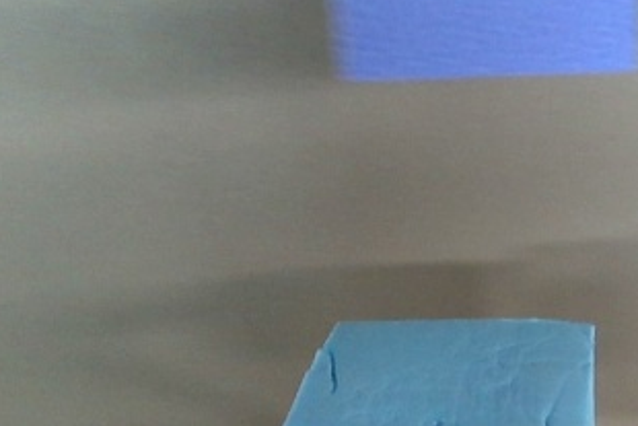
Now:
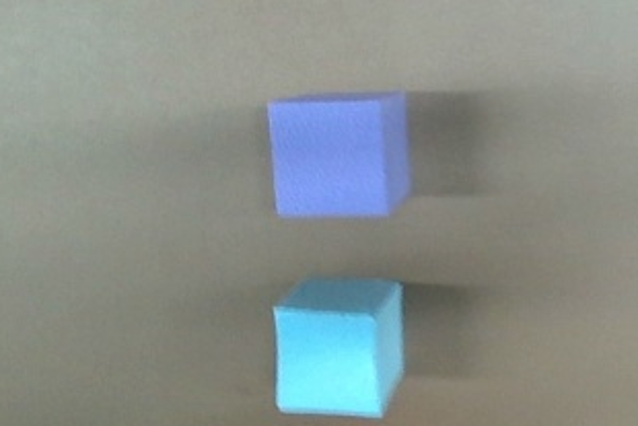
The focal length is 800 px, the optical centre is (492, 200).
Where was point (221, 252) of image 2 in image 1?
[189, 180]
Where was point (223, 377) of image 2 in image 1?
[211, 420]
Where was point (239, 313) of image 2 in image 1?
[236, 302]
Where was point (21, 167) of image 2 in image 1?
out of view
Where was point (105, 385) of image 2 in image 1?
out of view
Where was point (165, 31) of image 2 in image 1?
out of view
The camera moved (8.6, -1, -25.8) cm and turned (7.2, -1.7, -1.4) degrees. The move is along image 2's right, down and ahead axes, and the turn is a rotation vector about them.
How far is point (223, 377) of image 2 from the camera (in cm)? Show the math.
Match in image 1: (211, 420)
Lens distortion: small
With the camera's turn undone = (211, 420) rotated by (-7.2, 1.7, 1.4) degrees = (219, 523)
Parallax in y = 523 - 377 = 146 px
Pixels from centre = 523 - 200 = 323 px
Depth = (focal length * move down - pixels from centre * move ahead) / parallax = (800 * (-1) - 323 * (-25.8)) / 146 = (-800 - (-8333.4)) / 146 = 7533.4 / 146 = 51.6 cm
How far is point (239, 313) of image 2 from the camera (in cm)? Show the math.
Match in image 1: (236, 302)
Lens distortion: small
With the camera's turn undone = (236, 302) rotated by (-7.2, 1.7, 1.4) degrees = (253, 399)
Parallax in y = 399 - 313 = 86 px
Pixels from centre = 399 - 200 = 199 px
Depth = (focal length * move down - pixels from centre * move ahead) / parallax = (800 * (-1) - 199 * (-25.8)) / 86 = (-800 - (-5134.2)) / 86 = 4334.2 / 86 = 50.4 cm
